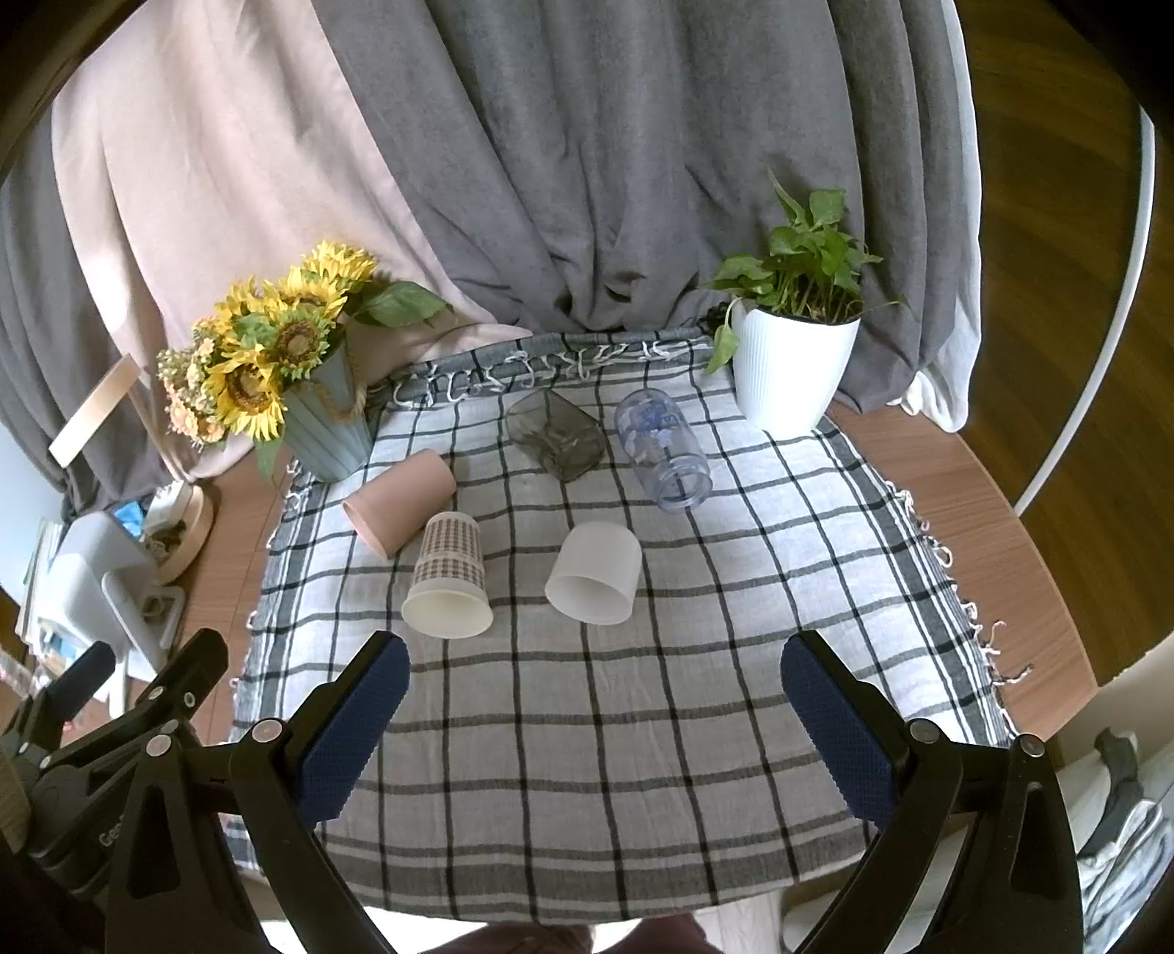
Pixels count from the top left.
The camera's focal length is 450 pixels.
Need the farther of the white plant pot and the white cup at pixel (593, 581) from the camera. white plant pot
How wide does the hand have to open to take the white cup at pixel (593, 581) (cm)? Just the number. 6.5
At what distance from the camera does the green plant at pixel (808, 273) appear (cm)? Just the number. 37.8
